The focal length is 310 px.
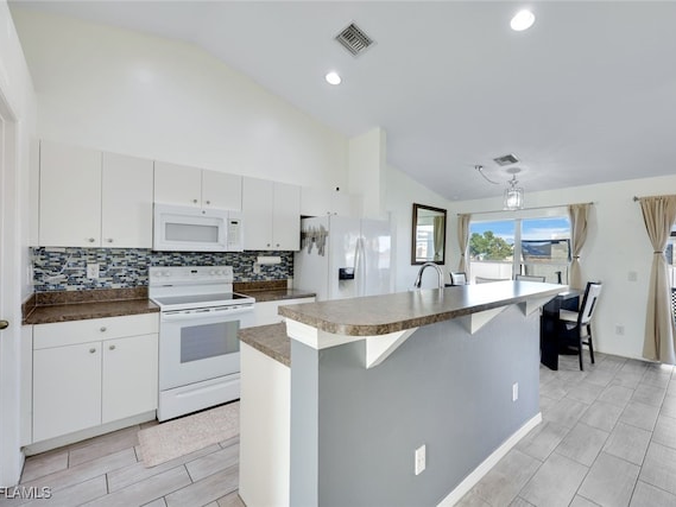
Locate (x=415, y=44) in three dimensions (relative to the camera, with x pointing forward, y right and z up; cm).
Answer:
(242, 62, 167)

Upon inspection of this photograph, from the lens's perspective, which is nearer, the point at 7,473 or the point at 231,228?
the point at 7,473

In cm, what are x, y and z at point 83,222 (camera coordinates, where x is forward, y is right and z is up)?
(244, -195, 24)

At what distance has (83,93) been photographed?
2.63 metres

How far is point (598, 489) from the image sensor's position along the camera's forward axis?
171 cm

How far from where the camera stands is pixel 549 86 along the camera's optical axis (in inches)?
97.2

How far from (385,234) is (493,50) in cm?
203

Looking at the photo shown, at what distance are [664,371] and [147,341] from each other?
5.43 metres

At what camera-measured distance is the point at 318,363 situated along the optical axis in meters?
1.05

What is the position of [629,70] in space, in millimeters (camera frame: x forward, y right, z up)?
(2198, 2167, 1360)

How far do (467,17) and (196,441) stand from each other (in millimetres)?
3535

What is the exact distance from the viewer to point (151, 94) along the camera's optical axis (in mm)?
2929

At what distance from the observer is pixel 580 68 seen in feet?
7.38

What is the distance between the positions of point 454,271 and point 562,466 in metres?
4.07

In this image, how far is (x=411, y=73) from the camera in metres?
2.71

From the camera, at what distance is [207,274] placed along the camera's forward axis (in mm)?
3166

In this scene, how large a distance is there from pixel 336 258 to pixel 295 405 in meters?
2.18

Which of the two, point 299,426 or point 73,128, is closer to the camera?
point 299,426

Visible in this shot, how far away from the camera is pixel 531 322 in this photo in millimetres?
2322

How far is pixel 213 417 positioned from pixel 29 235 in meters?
1.86

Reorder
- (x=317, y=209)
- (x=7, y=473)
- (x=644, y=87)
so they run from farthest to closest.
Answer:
(x=317, y=209) > (x=644, y=87) > (x=7, y=473)

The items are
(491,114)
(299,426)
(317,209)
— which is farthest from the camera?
(317,209)

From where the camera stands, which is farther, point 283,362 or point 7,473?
point 7,473
